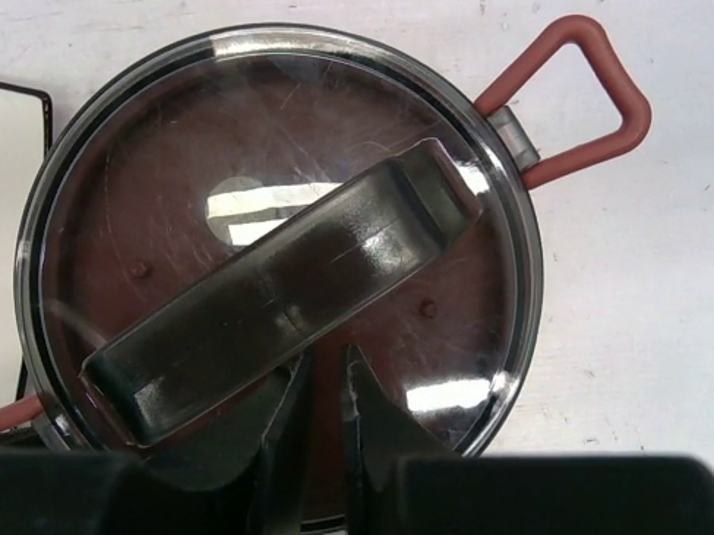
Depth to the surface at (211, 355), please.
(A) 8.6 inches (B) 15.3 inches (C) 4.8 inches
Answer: C
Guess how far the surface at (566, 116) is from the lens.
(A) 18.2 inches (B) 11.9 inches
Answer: B
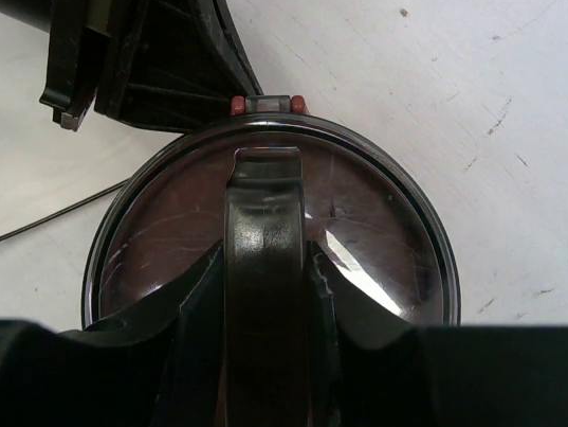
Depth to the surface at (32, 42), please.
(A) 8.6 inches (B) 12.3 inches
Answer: B
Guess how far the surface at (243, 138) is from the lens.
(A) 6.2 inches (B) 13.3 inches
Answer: A
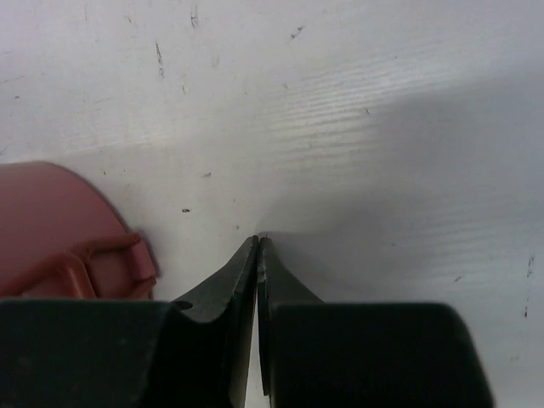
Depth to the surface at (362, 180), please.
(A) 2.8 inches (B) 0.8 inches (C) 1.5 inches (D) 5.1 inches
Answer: D
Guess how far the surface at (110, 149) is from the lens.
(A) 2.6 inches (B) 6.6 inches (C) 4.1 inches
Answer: B
